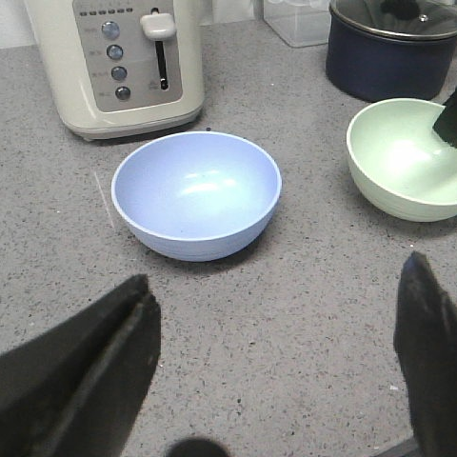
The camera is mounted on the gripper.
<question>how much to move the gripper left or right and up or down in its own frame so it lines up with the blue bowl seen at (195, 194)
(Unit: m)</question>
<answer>0.080 metres to the left, then 0.066 metres down</answer>
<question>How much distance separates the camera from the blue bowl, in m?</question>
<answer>0.429 metres</answer>
